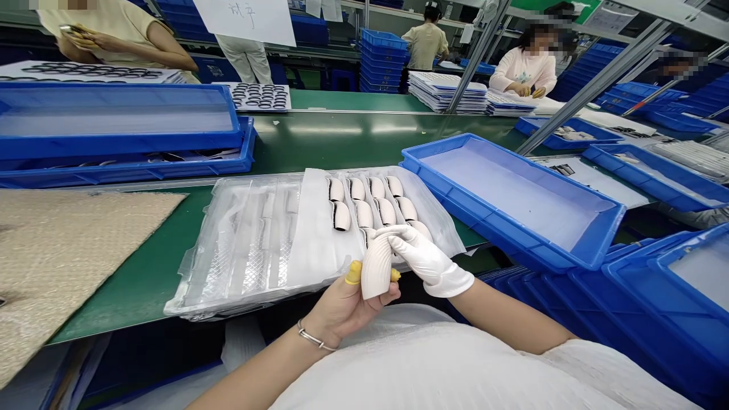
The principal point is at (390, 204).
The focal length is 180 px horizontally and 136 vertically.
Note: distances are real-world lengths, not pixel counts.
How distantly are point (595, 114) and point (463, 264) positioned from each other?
2031 mm

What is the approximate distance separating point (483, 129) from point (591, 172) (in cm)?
77.7

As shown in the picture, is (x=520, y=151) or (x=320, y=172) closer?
(x=320, y=172)

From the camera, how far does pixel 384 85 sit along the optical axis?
2002 mm

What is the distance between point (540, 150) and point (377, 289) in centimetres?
140.1

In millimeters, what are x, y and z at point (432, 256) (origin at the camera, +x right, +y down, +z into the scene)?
(58, 95, 245)

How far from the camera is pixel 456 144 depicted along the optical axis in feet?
2.261

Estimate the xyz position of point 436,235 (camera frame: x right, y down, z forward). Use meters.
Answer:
(0.103, 0.090, 0.399)

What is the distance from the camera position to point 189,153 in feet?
1.970

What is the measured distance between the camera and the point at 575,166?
877mm

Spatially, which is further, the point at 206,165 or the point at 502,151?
the point at 502,151

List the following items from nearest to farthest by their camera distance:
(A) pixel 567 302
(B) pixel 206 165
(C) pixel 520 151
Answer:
1. (A) pixel 567 302
2. (B) pixel 206 165
3. (C) pixel 520 151

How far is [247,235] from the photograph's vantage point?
384mm

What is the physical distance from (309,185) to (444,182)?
34.4cm

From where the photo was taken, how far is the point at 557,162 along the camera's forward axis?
0.875m

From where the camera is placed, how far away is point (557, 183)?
0.576 meters

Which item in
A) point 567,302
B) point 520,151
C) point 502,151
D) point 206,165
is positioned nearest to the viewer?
point 567,302

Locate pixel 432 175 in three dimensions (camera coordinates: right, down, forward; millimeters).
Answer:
(115, -106, 489)

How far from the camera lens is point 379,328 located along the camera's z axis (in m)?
0.292

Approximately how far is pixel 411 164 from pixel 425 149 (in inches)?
4.69

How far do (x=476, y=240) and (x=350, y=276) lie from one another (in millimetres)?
418

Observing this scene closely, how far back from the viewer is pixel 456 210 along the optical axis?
506mm
